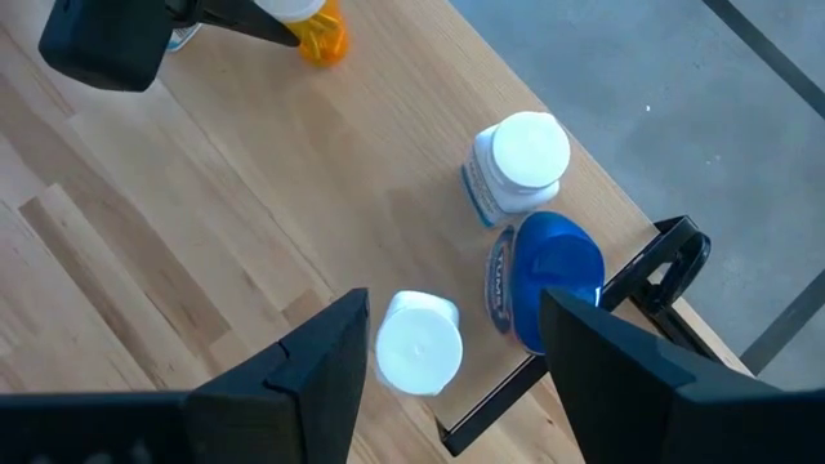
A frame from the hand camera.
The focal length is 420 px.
Question: The cap @ (531,142): how wide?
Answer: 3.9 centimetres.

Question: Please compute the straight-line distance between the white bottle @ (513,168) and the blue bottle @ (545,255).
Answer: 4.5 centimetres.

Question: Find the depth of the cap @ (531,142).
Answer: 20.4 centimetres.

